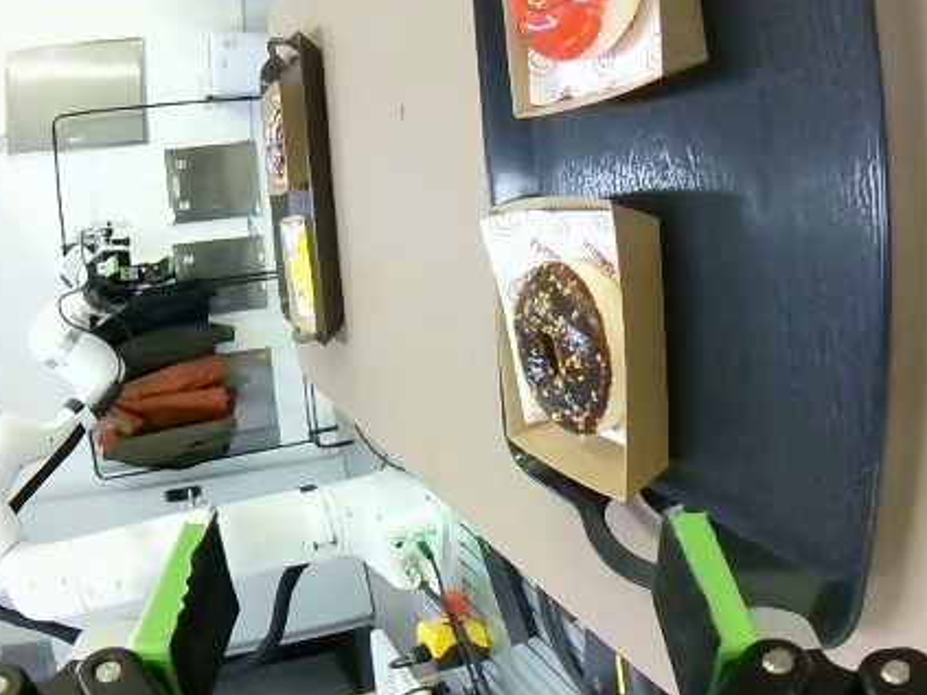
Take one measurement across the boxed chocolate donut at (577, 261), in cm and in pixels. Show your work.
True size ≈ 15.0 cm
Opposite edges: (569, 200), (585, 484)
Apparent size = √((585 − 569)² + (484 − 200)²) = 284 px
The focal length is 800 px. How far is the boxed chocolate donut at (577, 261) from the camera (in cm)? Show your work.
Depth = focal length × true size ÷ apparent size = 800 × 15.0 ÷ 284 = 42.3 cm
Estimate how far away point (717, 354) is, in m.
0.343
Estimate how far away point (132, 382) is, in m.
4.089
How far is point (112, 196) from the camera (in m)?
4.166
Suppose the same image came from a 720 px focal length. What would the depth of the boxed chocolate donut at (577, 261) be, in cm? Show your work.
Depth = focal length × true size ÷ apparent size = 720 × 15.0 ÷ 284 = 38.0 cm
